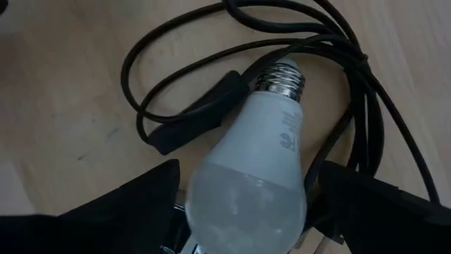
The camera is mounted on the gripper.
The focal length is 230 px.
The fingertips would draw level with the inline switch seen at [198, 116] after a forward move of 3 cm.
The separation between the fingertips and the lightbulb seen at [254, 177] measures 2 cm.
Laterally, the inline switch seen at [198, 116] lies away from the gripper tips by 3 cm to the left.
